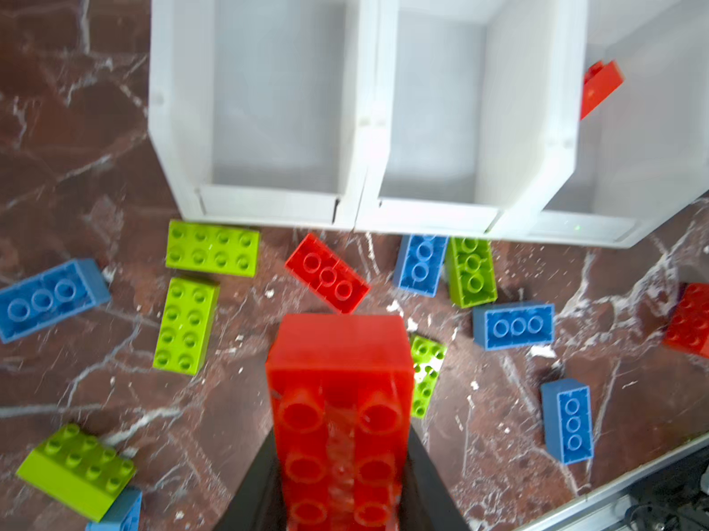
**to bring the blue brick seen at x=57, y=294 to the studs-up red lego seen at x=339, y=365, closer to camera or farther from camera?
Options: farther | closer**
closer

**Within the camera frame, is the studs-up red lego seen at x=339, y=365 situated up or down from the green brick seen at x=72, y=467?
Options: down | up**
up

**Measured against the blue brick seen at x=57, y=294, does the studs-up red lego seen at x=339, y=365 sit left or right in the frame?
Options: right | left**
right

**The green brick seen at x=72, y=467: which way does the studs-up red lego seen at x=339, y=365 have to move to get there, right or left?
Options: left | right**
left

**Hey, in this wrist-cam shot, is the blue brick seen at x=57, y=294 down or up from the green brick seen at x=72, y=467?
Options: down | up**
up

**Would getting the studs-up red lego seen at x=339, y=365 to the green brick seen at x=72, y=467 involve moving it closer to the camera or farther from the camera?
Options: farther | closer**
farther

